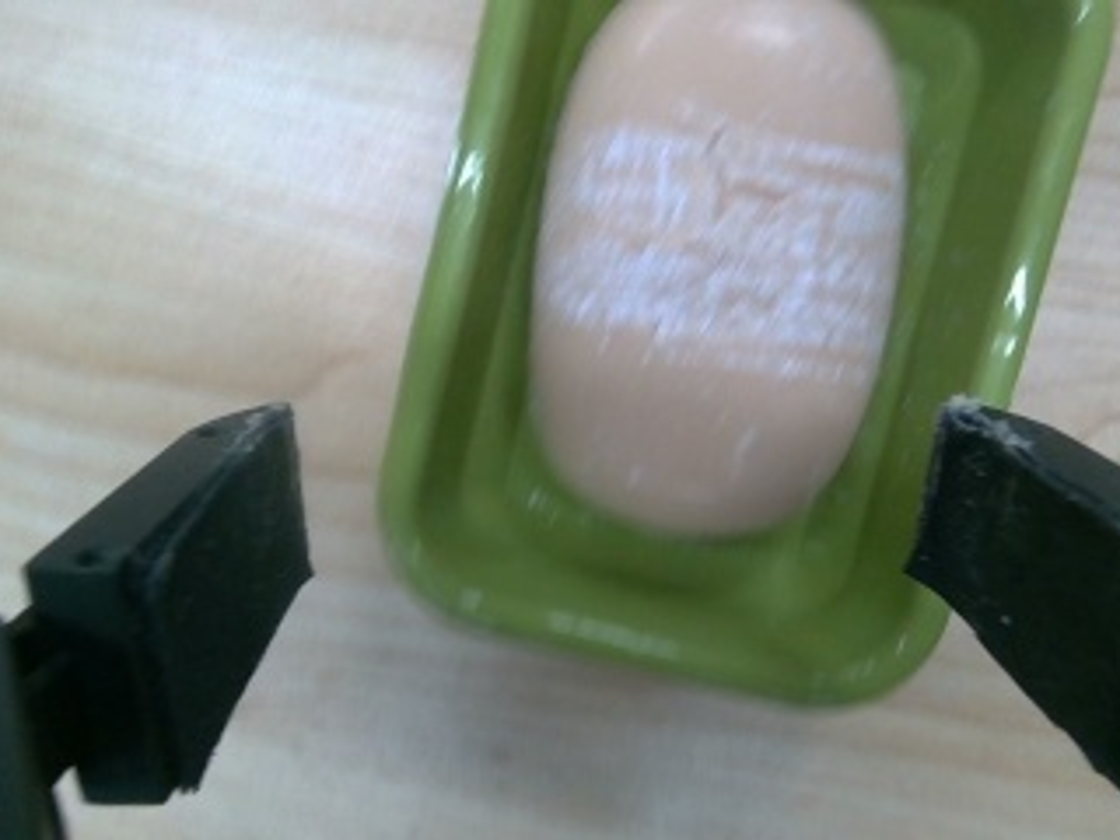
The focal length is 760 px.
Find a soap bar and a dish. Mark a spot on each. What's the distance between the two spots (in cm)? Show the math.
Soap bar: at (722, 246), depth ≈ 10.7 cm
Dish: at (477, 435), depth ≈ 12.5 cm
Difference in the image plane ≈ 4.6 cm
Depth difference = 12.5 − 10.7 = 1.8 cm
Straight-line distance = √(difference in the image plane² + depth difference²) = √(4.6² + 1.8²) = 4.9 cm
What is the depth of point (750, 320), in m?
0.107
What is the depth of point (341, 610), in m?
0.158
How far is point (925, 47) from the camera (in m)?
0.129
